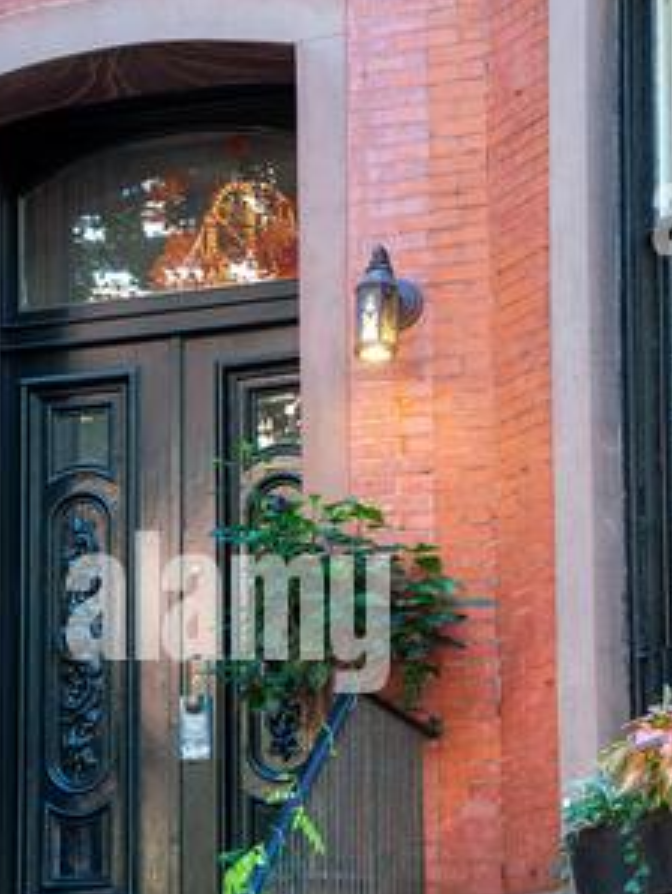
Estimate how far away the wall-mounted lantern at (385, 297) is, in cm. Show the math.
Edge pixels: (381, 244), (371, 364)
Real size: about 37.2 cm
Apparent size = sqrt((381 - 371)^2 + (364 - 244)^2) = 120 px
Focal length: about 2730 px
Depth = focal length * real size / apparent size = 2730 * 37.2 / 120 = 846.3 cm
